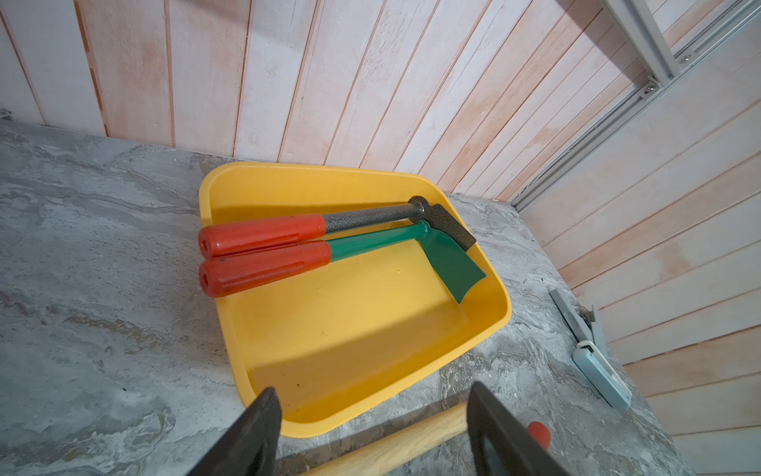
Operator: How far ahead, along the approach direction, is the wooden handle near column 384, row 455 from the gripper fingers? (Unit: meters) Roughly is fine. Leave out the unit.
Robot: 0.07
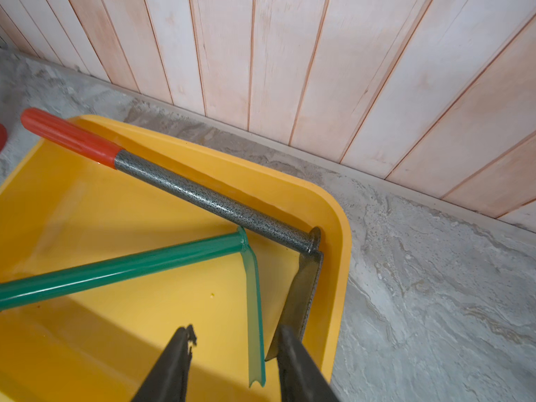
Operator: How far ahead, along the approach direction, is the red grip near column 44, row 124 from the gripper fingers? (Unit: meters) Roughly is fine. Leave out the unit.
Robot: 0.17
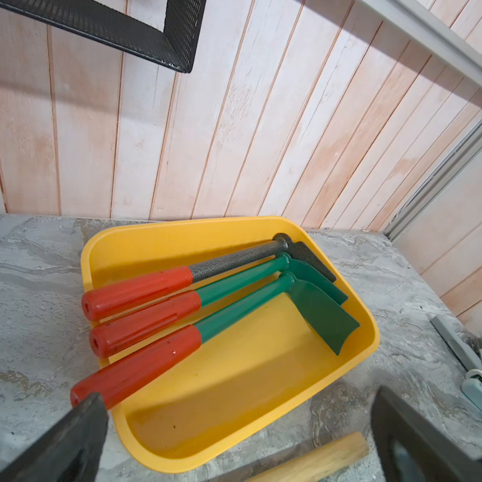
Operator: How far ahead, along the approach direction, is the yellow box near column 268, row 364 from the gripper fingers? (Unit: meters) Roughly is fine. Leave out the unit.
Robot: 0.19
